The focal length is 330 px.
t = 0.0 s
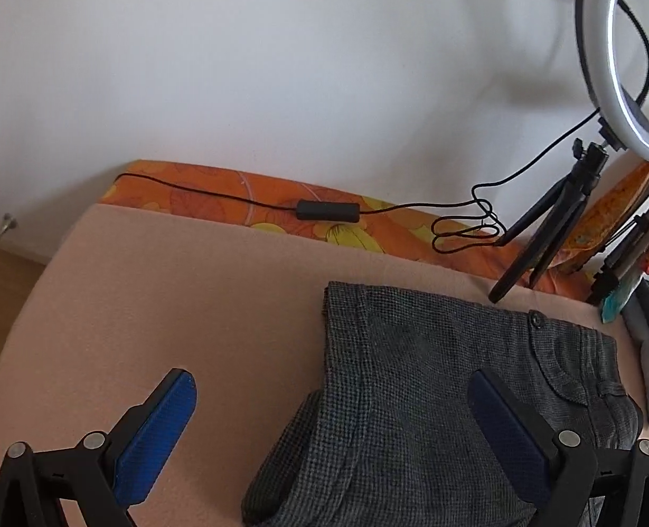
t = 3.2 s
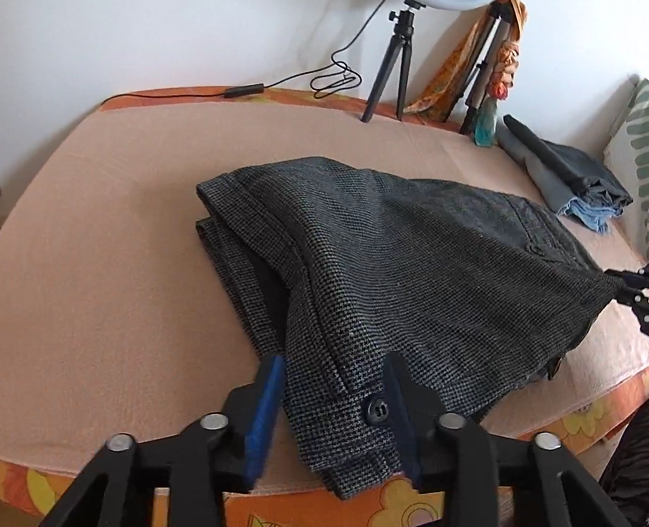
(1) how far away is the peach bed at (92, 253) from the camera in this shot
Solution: 24.9 centimetres.
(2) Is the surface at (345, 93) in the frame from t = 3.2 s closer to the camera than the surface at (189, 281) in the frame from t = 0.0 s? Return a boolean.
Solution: False
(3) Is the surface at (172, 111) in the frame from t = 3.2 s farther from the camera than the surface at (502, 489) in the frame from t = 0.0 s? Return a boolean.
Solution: True
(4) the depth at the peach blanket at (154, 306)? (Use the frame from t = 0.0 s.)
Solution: 23.5 centimetres.
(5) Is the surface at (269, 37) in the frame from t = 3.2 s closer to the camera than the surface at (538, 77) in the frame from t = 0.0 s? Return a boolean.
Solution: False
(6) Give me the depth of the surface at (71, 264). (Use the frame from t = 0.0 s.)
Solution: 23.8 centimetres.
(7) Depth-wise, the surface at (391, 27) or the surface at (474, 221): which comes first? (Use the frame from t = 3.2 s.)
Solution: The surface at (474, 221).
